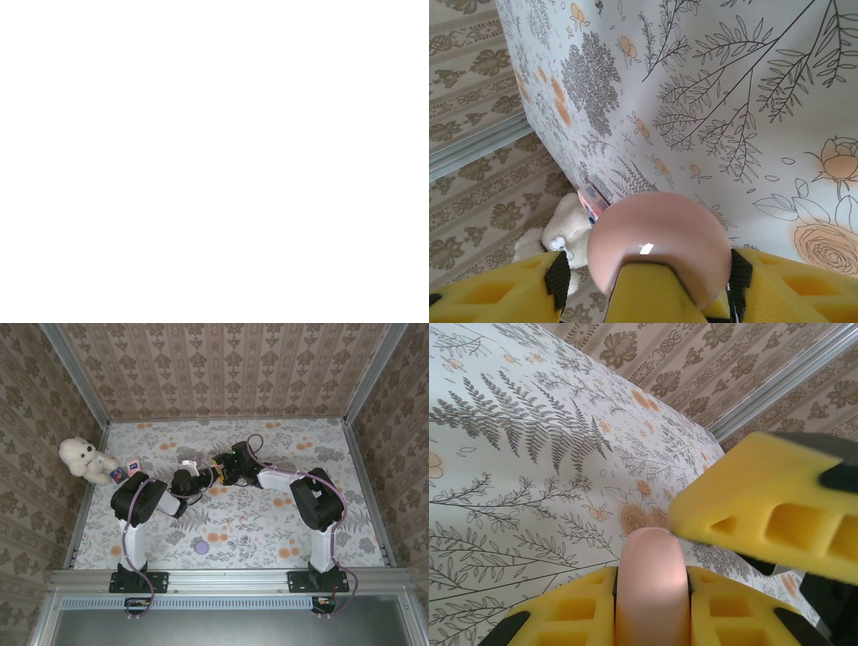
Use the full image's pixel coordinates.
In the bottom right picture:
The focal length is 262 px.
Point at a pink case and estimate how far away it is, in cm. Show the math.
Pixel: (652, 558)
Opposite edges: (616, 586), (688, 586)
Span in the image = 688 − 616 = 72 px
Real span ≈ 1.9 cm
Depth = focal length × real span / span in the image = 262 × 1.9 / 72 = 6.9 cm
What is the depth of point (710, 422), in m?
0.742
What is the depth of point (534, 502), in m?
0.166
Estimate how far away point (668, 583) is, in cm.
6.6
